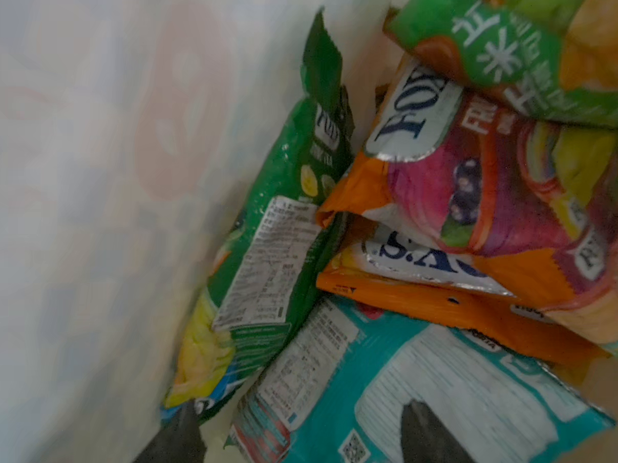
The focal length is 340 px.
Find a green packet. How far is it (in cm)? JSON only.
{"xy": [260, 292], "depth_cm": 14.8}
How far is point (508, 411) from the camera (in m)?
0.131
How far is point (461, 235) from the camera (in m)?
0.132
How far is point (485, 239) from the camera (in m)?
0.129
